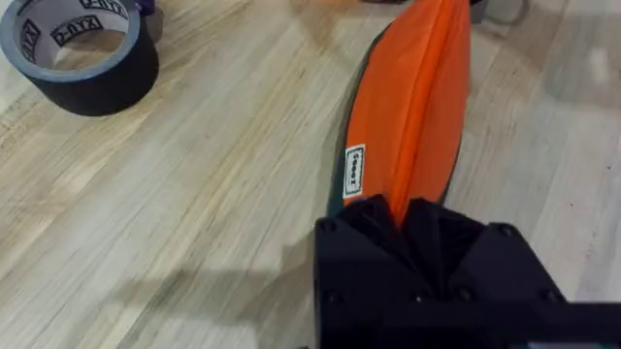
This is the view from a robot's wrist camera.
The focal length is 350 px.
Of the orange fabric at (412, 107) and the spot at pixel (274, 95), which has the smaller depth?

the orange fabric at (412, 107)

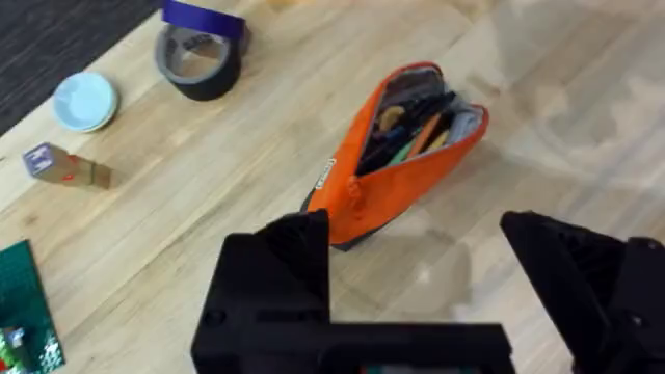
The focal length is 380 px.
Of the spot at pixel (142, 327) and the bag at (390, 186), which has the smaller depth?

the bag at (390, 186)

